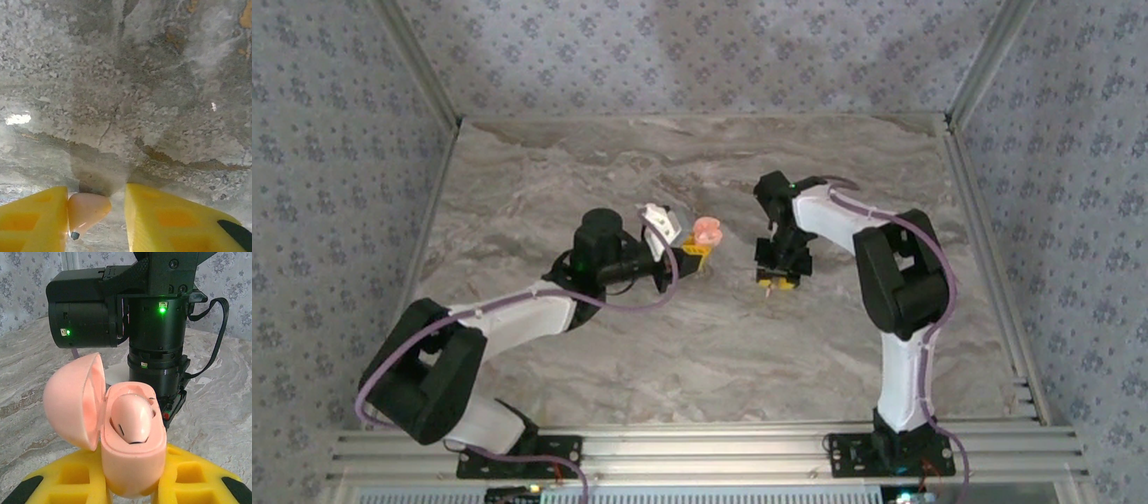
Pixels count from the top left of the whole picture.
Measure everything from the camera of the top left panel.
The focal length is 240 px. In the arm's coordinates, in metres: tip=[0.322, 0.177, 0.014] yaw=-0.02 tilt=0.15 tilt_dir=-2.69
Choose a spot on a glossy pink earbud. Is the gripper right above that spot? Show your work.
Glossy pink earbud: pixel (87, 211)
Going straight down, the gripper lands at: (96, 196)
Offset right in the picture ≈ -0.003 m
Offset up in the picture ≈ -0.002 m
Picture right, in the arm's axes = (cos(yaw), sin(yaw)) = (cos(-0.02), sin(-0.02)) = (1.000, -0.020)
Picture up, in the arm's axes = (-sin(yaw), cos(yaw)) = (0.020, 1.000)
Move = offset right × picture right + offset up × picture up = -0.003 × (1.000, -0.020) + (-0.002) × (0.020, 1.000) = (-0.003, -0.002) m
Goal = tip + move = (0.322, 0.177) + (-0.003, -0.002) = (0.319, 0.175) m
Length of the move = √((-0.003)² + (-0.002)²) = 0.004 m
Lined up (within 0.02 m)? 0.004 < 0.02, so yes
